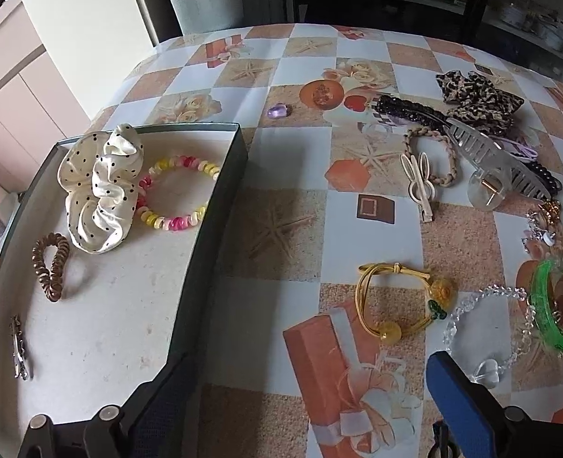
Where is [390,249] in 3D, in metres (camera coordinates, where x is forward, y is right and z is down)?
(0.170, 0.068, 0.012)

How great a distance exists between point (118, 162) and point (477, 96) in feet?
0.958

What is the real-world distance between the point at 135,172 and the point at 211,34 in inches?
12.63

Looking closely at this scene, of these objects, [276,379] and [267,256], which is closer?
[276,379]

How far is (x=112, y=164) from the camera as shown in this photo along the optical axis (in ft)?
0.555

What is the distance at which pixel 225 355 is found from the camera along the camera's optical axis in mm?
152

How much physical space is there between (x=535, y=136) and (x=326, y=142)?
0.241 m

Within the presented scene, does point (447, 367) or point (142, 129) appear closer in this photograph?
point (447, 367)

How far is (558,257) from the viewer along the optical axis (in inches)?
5.89

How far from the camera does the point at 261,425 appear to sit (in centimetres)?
13.0

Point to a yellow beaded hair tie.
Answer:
(401, 298)

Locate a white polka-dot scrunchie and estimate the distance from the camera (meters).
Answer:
(97, 190), 0.173 meters

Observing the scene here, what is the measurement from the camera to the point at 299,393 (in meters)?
0.137

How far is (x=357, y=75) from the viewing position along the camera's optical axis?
268 mm

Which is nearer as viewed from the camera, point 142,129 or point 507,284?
point 507,284

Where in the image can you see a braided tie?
(429, 157)

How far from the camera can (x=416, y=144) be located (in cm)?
21.1

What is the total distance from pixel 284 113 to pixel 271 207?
0.329 feet

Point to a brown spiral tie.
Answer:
(50,270)

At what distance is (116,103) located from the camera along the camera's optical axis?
299 mm

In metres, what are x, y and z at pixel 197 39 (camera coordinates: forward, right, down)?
(0.364, -0.136, -0.295)

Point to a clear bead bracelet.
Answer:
(490,326)

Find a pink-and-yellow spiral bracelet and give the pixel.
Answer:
[176, 195]
